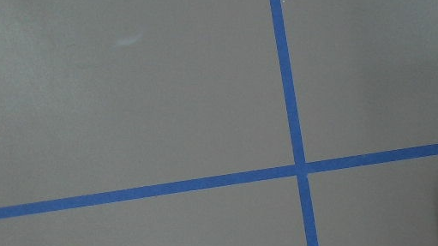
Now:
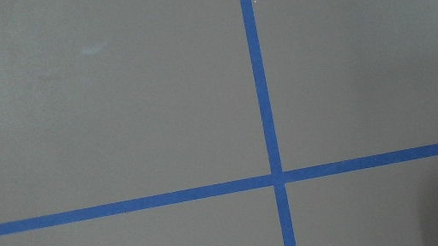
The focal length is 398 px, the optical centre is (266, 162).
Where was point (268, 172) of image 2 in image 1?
[292, 163]
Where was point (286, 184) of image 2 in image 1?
[309, 175]
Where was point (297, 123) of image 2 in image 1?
[320, 116]
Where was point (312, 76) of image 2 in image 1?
[336, 73]
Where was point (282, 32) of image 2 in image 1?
[309, 30]
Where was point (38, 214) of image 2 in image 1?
[69, 195]
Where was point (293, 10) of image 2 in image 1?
[320, 11]
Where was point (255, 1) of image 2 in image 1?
[284, 1]
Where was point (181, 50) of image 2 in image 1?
[212, 44]
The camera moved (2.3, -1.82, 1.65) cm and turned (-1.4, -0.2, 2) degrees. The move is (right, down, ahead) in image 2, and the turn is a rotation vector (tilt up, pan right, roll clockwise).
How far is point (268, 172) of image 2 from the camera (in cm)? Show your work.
In image 1: (292, 163)
Lens distortion: small
With the camera's turn undone = (292, 163) rotated by (1.4, 0.2, -2) degrees = (293, 152)
Parallax in x = 293 − 268 = 25 px
Pixels from centre = 293 − 266 = 27 px
Depth = (focal length × move right − pixels from centre × move ahead) / parallax = (398 × 2.3 − 27 × 1.65) / 25 = (915.4 − 44.55) / 25 = 870.85 / 25 = 34.8 cm
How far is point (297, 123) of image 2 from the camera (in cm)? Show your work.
In image 1: (320, 116)
Lens distortion: small
With the camera's turn undone = (320, 116) rotated by (1.4, 0.2, -2) degrees = (320, 104)
Parallax in x = 320 − 297 = 23 px
Pixels from centre = 320 − 266 = 54 px
Depth = (focal length × move right − pixels from centre × move ahead) / parallax = (398 × 2.3 − 54 × 1.65) / 23 = (915.4 − 89.1) / 23 = 826.3 / 23 = 35.9 cm
